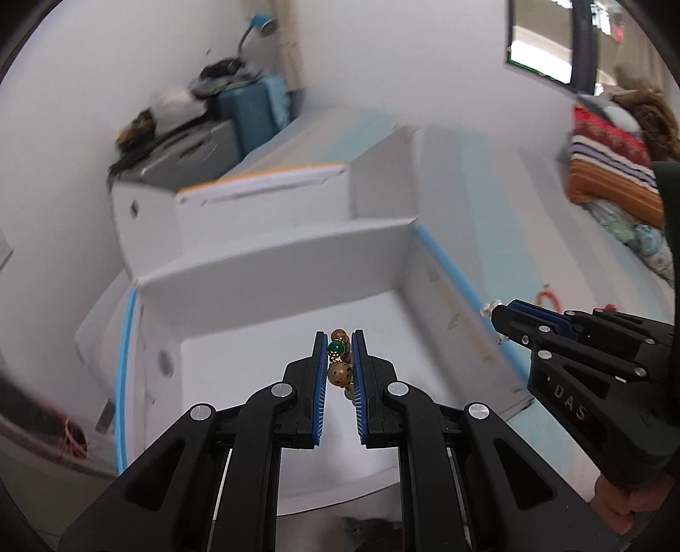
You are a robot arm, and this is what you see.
is the camera less than 2000mm away from the surface at (253, 148)
Return JSON.
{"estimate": true}

I need the actual distance from the surface at (244, 78) to the surface at (439, 90), not the on-screen one. Measure in millimetres. Return JSON.
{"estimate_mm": 856}

camera to the surface at (439, 90) longer than camera to the surface at (275, 173)? Return JSON.
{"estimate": true}

depth of the surface at (394, 145)
Measure in millimetres. Return JSON.
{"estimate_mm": 310}

How far away does the surface at (244, 78) sit from the point where this was shot? Measure in millimetres. Return JSON.
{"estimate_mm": 783}

